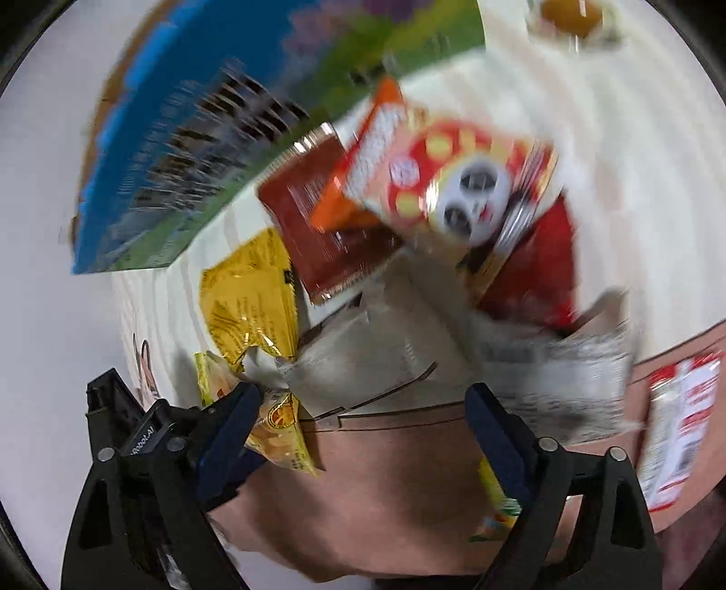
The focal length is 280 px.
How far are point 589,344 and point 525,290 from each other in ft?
0.129

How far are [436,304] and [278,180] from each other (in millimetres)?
111

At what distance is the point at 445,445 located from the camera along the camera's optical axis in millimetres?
129

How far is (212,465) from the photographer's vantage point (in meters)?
0.064

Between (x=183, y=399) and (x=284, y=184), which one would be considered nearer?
(x=284, y=184)

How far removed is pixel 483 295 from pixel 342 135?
10.7 cm

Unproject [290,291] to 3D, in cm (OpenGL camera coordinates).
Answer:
(-3.8, 0.8, -14.7)

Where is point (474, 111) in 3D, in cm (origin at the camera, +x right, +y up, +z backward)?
(5.0, 8.6, -9.5)

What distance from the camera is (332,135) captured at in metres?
0.131

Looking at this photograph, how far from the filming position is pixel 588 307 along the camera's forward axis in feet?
0.288

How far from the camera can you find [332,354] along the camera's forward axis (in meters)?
0.147

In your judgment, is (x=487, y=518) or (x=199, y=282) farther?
(x=199, y=282)

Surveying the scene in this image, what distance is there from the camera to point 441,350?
12.3cm

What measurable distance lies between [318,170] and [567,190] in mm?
120

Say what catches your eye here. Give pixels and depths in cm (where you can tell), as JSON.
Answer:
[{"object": "red panda packet", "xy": [458, 181]}, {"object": "biscuit bag", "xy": [282, 435], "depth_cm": 16.3}, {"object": "yellow packet", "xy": [249, 299], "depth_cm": 15.5}, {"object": "dark red packet", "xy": [296, 196], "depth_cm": 14.1}, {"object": "bowl", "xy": [571, 17]}, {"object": "silvery packet", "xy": [566, 371], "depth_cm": 9.6}]

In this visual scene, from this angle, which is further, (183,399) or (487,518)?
(183,399)

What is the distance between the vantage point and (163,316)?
0.778ft

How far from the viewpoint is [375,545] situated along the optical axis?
0.171 metres
